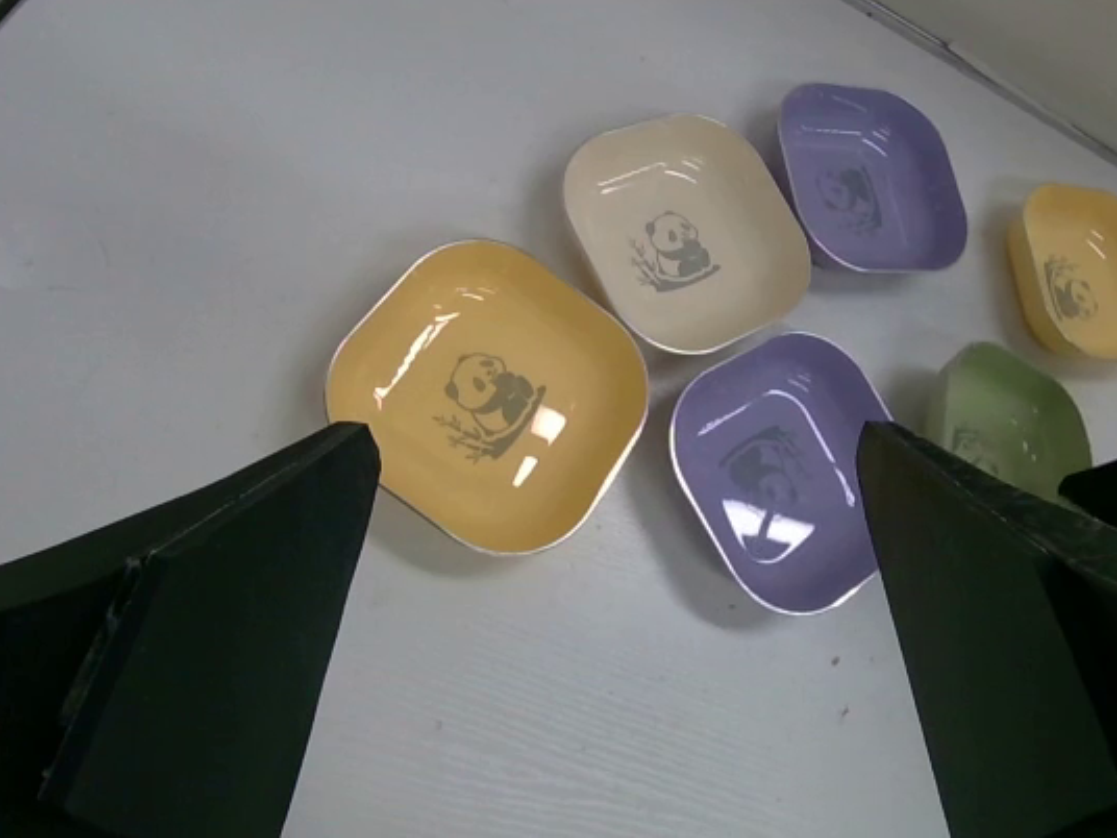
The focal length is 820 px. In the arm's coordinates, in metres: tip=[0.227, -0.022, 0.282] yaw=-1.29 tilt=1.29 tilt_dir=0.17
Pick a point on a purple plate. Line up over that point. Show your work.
Purple plate: pixel (767, 422)
Going straight down, the gripper lands at: (427, 586)
Error right in the image ≈ 0.187 m
Error up in the image ≈ 0.098 m
Image right, in the arm's axes = (cos(yaw), sin(yaw)) = (cos(-1.29), sin(-1.29)) = (0.277, -0.961)
Image up, in the arm's axes = (-sin(yaw), cos(yaw)) = (0.961, 0.277)
Move = error right × image right + error up × image up = 0.187 × (0.277, -0.961) + 0.098 × (0.961, 0.277) = (0.146, -0.153) m
Goal = tip + move = (0.227, -0.022) + (0.146, -0.153) = (0.373, -0.175) m
Distance to move = √(0.146² + (-0.153)²) = 0.211 m
Lined up before the move (within 0.02 m)? 0.211 ≥ 0.02, so no
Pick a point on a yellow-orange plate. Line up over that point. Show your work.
Yellow-orange plate: pixel (499, 388)
Going straight down, the gripper lands at: (427, 586)
Error right in the image ≈ 0.026 m
Error up in the image ≈ 0.099 m
Image right, in the arm's axes = (cos(yaw), sin(yaw)) = (cos(-1.29), sin(-1.29)) = (0.277, -0.961)
Image up, in the arm's axes = (-sin(yaw), cos(yaw)) = (0.961, 0.277)
Move = error right × image right + error up × image up = 0.026 × (0.277, -0.961) + 0.099 × (0.961, 0.277) = (0.102, 0.002) m
Goal = tip + move = (0.227, -0.022) + (0.102, 0.002) = (0.329, -0.020) m
Distance to move = √(0.102² + 0.002²) = 0.102 m
Lined up before the move (within 0.02 m)? 0.102 ≥ 0.02, so no
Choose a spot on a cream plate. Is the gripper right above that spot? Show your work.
Cream plate: pixel (692, 242)
Going straight down, the gripper lands at: (427, 586)
Error right in the image ≈ 0.141 m
Error up in the image ≈ 0.208 m
Image right, in the arm's axes = (cos(yaw), sin(yaw)) = (cos(-1.29), sin(-1.29)) = (0.277, -0.961)
Image up, in the arm's axes = (-sin(yaw), cos(yaw)) = (0.961, 0.277)
Move = error right × image right + error up × image up = 0.141 × (0.277, -0.961) + 0.208 × (0.961, 0.277) = (0.239, -0.078) m
Goal = tip + move = (0.227, -0.022) + (0.239, -0.078) = (0.466, -0.100) m
Distance to move = √(0.239² + (-0.078)²) = 0.251 m
Lined up (within 0.02 m)? 0.251 ≥ 0.02, so no
